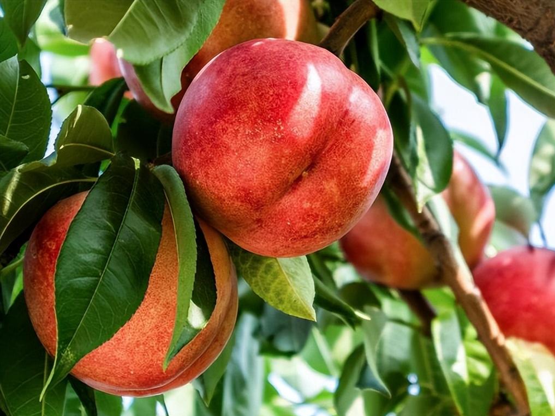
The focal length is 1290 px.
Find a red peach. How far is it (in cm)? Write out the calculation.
Location: (280, 146)
Edge pixels: (202, 71), (356, 220)
Size in the image = √((356 − 202)² + (220 − 71)²) = 214 px
Actual size ≈ 7.3 cm
Depth = focal length × actual size / size in the image = 1290 × 7.3 / 214 = 44.0 cm
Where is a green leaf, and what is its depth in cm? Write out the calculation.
Location: (106, 259)
Edge pixels: (52, 385), (138, 162)
Size in the image = √((138 − 52)² + (385 − 162)²) = 239 px
Actual size ≈ 7.7 cm
Depth = focal length × actual size / size in the image = 1290 × 7.7 / 239 = 41.6 cm
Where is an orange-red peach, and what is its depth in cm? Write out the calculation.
Location: (148, 321)
Edge pixels: (25, 263), (220, 351)
Size in the image = √((220 − 25)² + (351 − 263)²) = 214 px
Actual size ≈ 7.4 cm
Depth = focal length × actual size / size in the image = 1290 × 7.4 / 214 = 44.6 cm
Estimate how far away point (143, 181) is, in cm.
43.9
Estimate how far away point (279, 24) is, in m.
0.508
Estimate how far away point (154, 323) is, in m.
0.438
